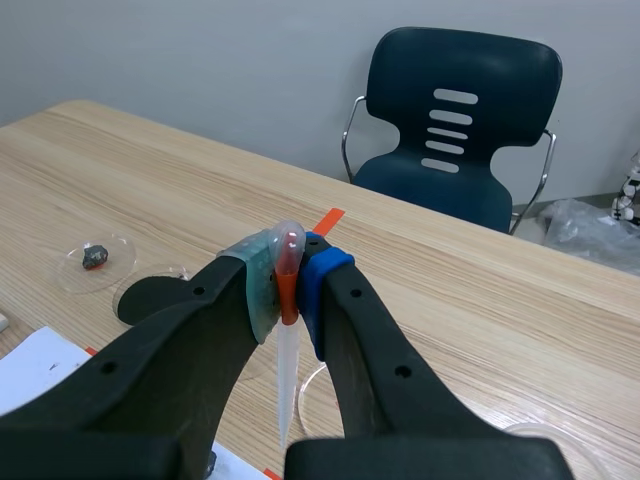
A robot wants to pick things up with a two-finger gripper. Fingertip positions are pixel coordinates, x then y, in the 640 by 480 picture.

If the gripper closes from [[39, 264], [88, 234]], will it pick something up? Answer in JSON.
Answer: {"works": false, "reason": "misses"}

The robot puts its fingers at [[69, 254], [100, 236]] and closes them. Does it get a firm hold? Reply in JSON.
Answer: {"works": false, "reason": "misses"}

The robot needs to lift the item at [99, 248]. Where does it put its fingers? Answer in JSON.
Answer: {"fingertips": [[82, 266], [113, 247]]}

